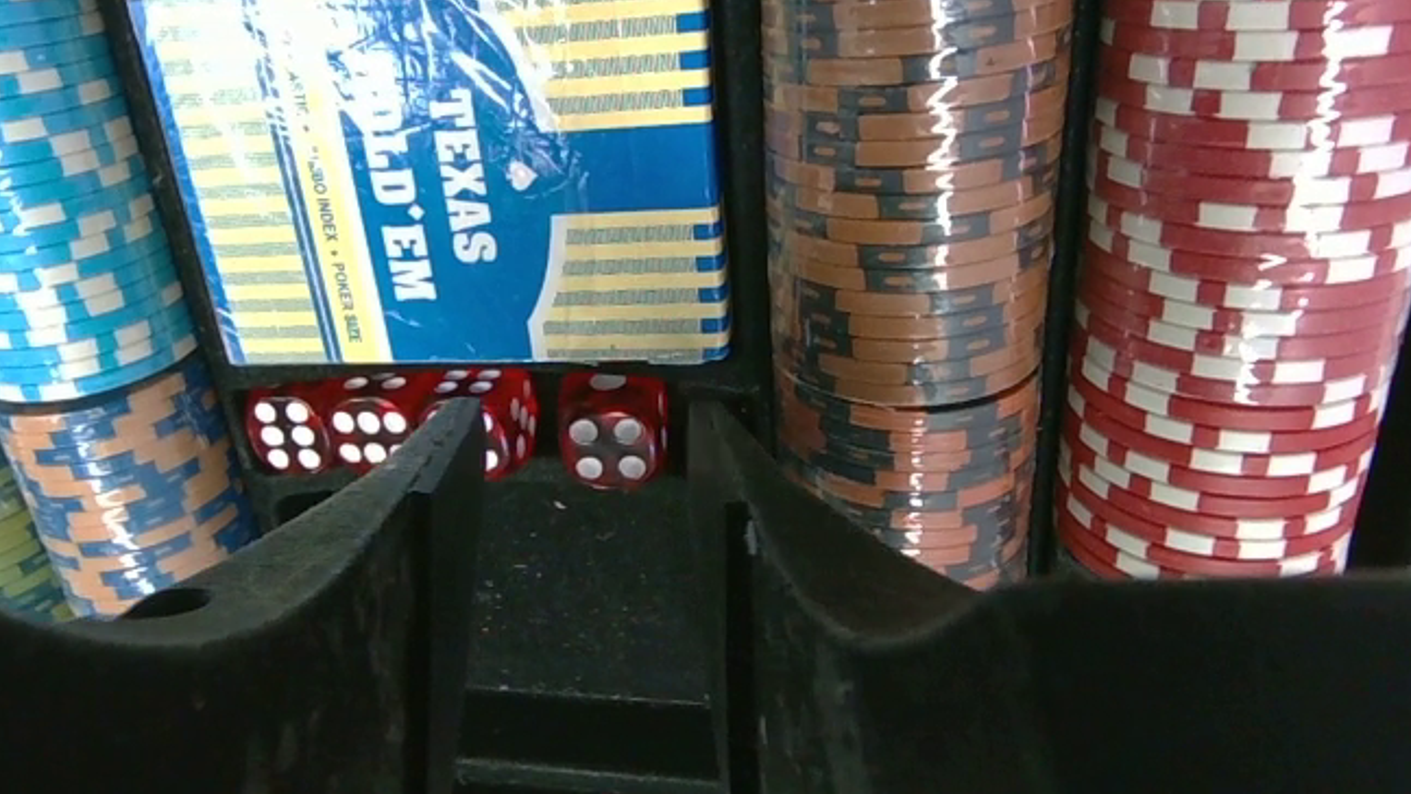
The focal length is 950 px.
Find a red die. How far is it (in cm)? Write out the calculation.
Pixel: (616, 408)
Edges: (559, 429), (666, 429)
Size in the image = 666 − 559 = 107 px
Real size ≈ 1.9 cm
Depth = focal length × real size ÷ size in the image = 950 × 1.9 ÷ 107 = 16.9 cm
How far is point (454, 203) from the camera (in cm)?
14.9
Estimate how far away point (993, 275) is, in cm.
12.2
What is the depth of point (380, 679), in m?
0.080
